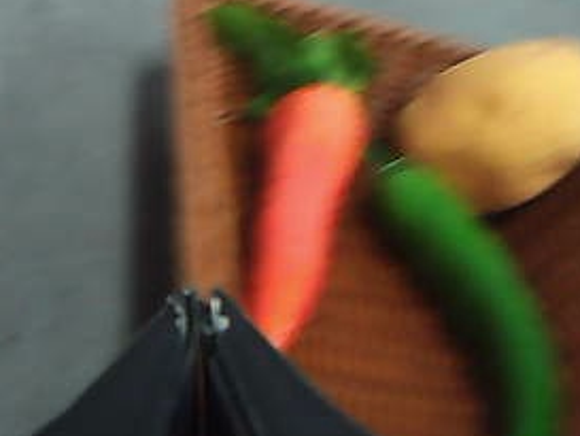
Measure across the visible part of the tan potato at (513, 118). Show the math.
Actual size ~ 6.2 cm
Opposite edges: (473, 57), (555, 181)
Size in the image = sqrt((555 - 473)**2 + (181 - 57)**2) = 149 px
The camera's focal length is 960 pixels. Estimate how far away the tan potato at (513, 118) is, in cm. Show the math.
Distance = focal length * actual size / size in the image = 960 * 6.2 / 149 = 39.9 cm
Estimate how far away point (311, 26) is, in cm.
44.8
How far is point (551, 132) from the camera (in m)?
0.390
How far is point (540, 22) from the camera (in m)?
0.752
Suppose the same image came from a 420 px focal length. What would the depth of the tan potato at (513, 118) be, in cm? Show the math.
Distance = focal length * actual size / size in the image = 420 * 6.2 / 149 = 17.5 cm
